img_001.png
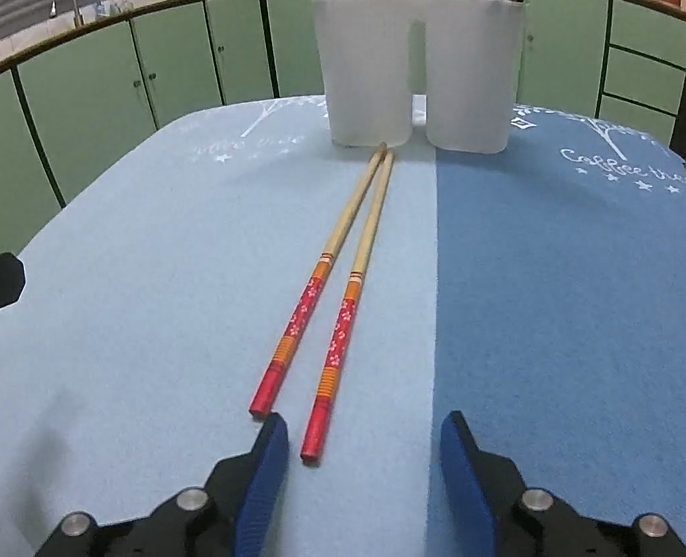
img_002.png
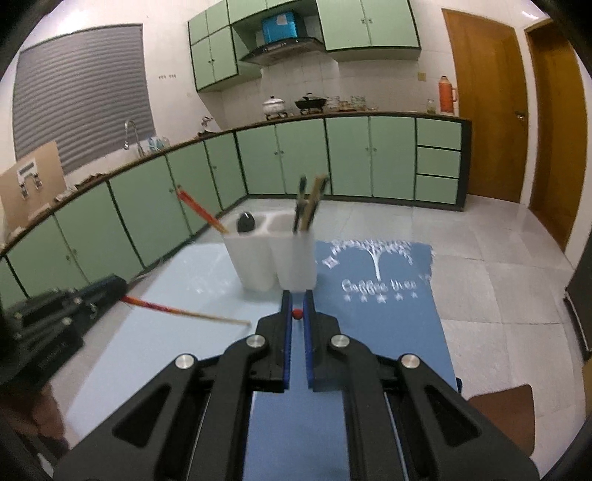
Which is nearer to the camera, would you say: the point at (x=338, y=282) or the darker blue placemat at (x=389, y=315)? the darker blue placemat at (x=389, y=315)
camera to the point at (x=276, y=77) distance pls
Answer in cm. 201.6 centimeters
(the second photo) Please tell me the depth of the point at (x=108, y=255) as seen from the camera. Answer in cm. 108.3 centimeters
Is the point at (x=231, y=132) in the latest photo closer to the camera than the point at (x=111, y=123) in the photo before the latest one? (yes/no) no
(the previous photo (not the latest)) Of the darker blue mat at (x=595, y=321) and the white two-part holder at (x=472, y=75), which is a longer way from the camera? the white two-part holder
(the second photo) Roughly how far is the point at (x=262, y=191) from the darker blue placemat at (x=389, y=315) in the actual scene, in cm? 213.0 centimeters
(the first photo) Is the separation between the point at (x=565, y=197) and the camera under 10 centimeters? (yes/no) no
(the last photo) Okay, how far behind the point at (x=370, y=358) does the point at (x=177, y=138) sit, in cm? 189.0 centimeters
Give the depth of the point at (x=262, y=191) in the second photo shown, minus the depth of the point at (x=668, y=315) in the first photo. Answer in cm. 213.5 centimeters
